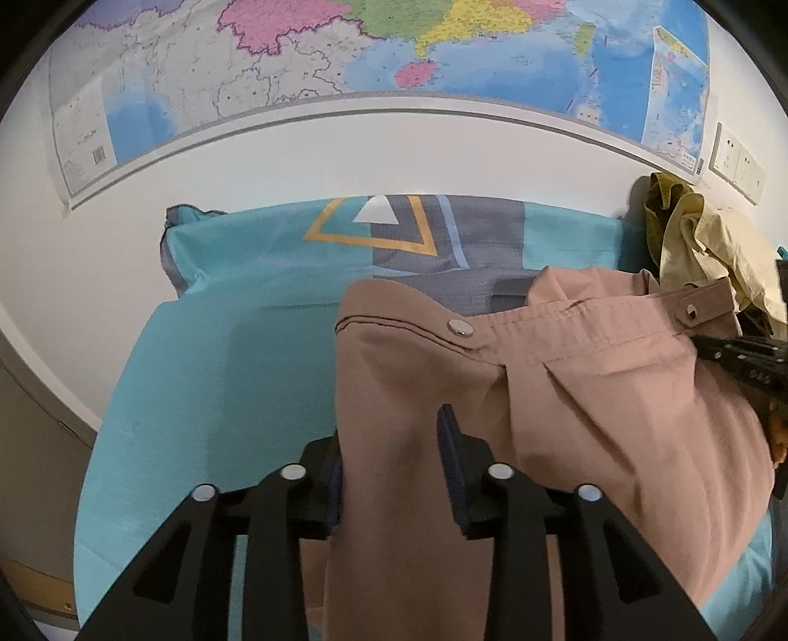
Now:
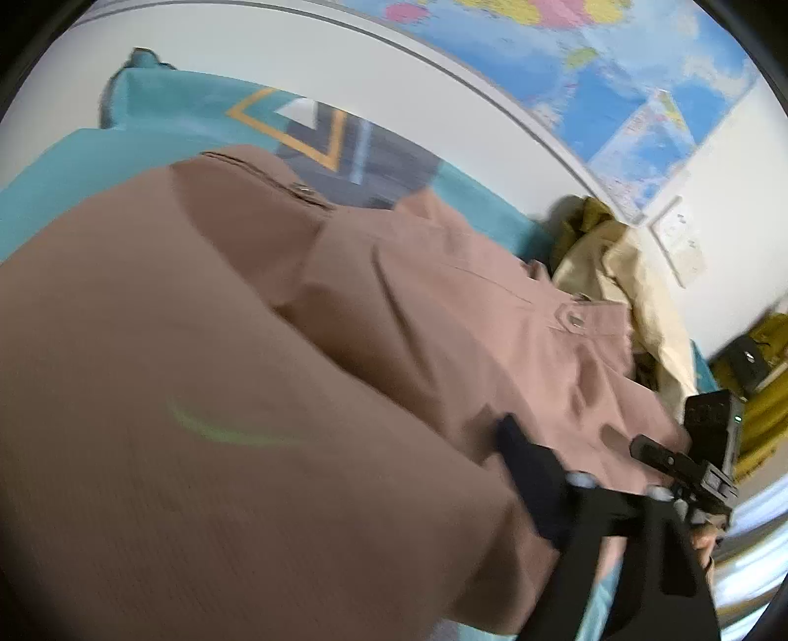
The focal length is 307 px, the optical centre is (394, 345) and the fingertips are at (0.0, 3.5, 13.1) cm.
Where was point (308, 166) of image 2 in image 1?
[412, 261]
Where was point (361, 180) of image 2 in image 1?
[465, 255]
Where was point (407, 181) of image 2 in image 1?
[503, 238]
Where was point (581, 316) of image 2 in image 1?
[694, 307]
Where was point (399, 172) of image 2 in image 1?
[493, 232]
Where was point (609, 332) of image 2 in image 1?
[721, 312]
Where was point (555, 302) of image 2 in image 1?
[670, 306]
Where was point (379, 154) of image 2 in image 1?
[469, 224]
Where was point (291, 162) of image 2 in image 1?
[396, 265]
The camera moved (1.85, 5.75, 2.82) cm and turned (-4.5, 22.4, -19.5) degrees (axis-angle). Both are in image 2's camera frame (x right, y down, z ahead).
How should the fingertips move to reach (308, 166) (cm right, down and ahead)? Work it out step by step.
Match in image 1: (412, 261)
Lens distortion: too large to triangulate
Estimated depth: about 25.4 cm
Right of the camera: about -8.4 cm
Down from the camera: about -17.4 cm
From the fingertips = (right, down, depth) - fingertips = (-8.4, -17.4, 25.4) - (0.0, 3.5, 13.1) = (-8.4, -20.9, 12.3) cm
Between the fingers? no
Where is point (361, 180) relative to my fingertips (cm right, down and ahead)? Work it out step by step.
Match in image 1: (465, 255)
Lens distortion: too large to triangulate
Estimated depth: about 27.5 cm
Right of the camera: about -3.3 cm
Down from the camera: about -16.5 cm
From the fingertips = (right, down, depth) - fingertips = (-3.3, -16.5, 27.5) - (0.0, 3.5, 13.1) = (-3.3, -20.0, 14.4) cm
Between the fingers? no
